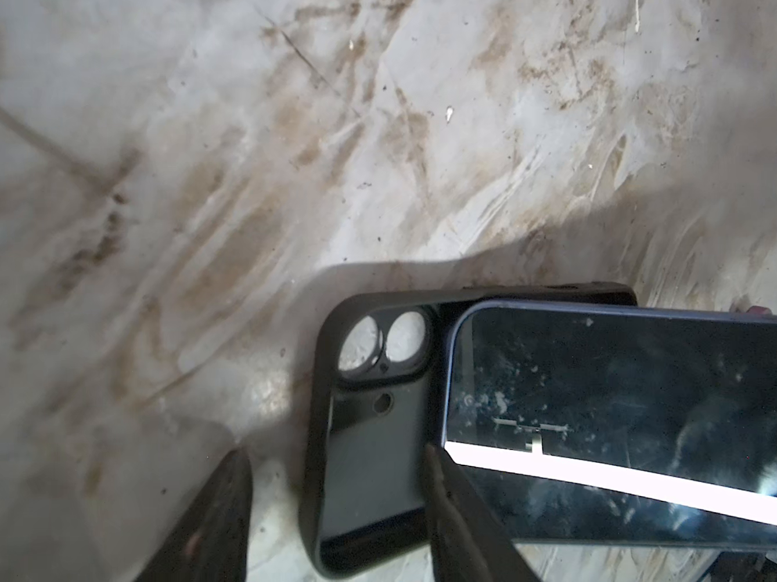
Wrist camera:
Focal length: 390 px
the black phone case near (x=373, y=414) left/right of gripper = right
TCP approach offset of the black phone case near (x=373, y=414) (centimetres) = 2
